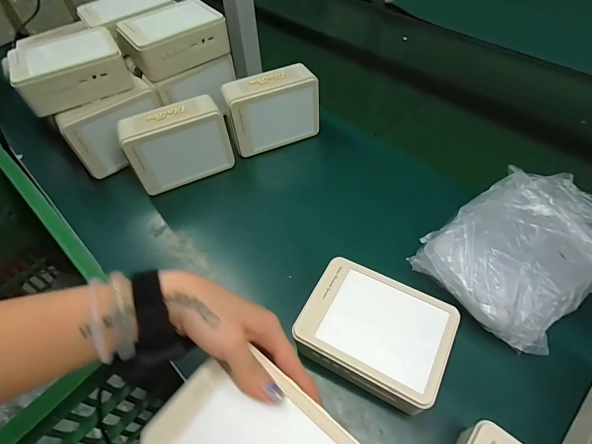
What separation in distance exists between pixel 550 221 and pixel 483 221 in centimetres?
6.9

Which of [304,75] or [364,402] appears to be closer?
[364,402]

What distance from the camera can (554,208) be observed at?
0.388 m

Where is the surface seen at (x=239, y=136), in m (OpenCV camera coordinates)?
(-0.085, -0.127, 0.531)

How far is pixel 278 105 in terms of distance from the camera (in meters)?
0.512

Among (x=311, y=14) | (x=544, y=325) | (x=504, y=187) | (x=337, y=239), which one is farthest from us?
(x=311, y=14)

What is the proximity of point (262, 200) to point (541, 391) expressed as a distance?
45.9cm

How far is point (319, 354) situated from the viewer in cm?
34.6

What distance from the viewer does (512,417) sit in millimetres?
340

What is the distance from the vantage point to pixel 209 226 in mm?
623

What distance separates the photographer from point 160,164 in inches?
21.30

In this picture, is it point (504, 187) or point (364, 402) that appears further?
point (504, 187)

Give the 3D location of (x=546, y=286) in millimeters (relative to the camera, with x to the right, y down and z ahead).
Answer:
(245, 63, 347)

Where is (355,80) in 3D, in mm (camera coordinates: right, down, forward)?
(150, -356, 895)

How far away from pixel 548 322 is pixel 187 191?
0.491 metres

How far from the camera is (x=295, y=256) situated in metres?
0.686

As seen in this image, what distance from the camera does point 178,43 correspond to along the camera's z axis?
502 mm

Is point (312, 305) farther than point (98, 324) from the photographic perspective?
Yes

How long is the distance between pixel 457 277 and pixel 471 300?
2.6cm

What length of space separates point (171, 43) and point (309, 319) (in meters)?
0.418

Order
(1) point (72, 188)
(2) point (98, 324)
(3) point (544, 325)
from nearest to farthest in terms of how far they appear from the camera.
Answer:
(2) point (98, 324), (3) point (544, 325), (1) point (72, 188)

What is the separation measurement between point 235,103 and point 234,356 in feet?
1.147

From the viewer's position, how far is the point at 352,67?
34.87 inches
